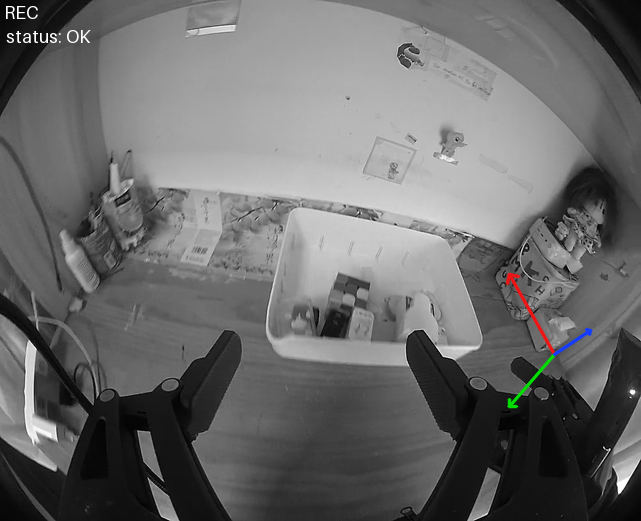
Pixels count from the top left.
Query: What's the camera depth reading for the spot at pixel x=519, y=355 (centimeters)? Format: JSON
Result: {"estimate_cm": 39.3}
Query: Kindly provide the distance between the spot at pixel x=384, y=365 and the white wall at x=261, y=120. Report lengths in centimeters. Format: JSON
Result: {"estimate_cm": 41.9}
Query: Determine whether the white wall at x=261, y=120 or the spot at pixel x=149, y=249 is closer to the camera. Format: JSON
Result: {"estimate": "white wall at x=261, y=120"}
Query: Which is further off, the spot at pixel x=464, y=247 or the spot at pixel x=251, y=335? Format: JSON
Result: {"estimate": "spot at pixel x=464, y=247"}
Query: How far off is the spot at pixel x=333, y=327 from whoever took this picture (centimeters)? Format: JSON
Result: {"estimate_cm": 32.1}
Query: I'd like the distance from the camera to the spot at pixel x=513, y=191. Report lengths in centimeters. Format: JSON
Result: {"estimate_cm": 37.3}
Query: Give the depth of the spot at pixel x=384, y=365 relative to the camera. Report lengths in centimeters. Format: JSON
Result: {"estimate_cm": 34.9}
